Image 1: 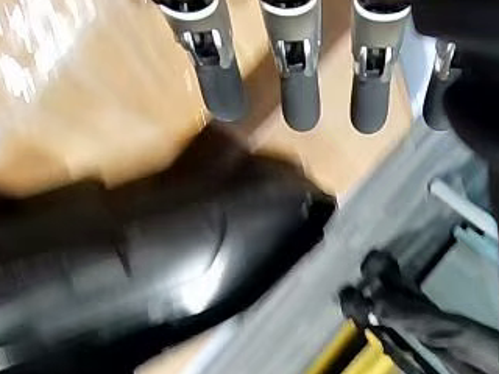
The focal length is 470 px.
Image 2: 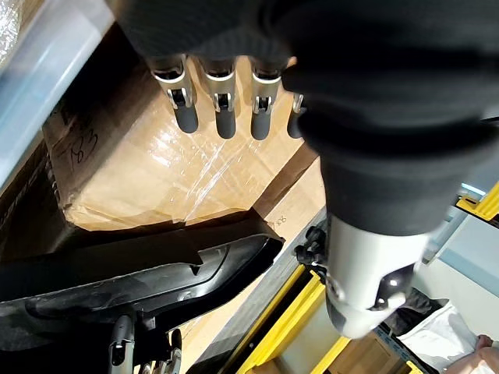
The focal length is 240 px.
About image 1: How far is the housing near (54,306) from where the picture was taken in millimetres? 278
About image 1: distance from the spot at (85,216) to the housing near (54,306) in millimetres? 51
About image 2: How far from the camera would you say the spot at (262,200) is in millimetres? 341
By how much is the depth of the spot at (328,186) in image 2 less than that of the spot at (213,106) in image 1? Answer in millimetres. 87
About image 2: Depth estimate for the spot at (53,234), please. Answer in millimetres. 187
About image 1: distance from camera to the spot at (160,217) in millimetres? 296
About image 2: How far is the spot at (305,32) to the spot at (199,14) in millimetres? 30
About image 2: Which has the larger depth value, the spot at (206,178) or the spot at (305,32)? spot at (206,178)
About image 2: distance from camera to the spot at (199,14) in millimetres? 64
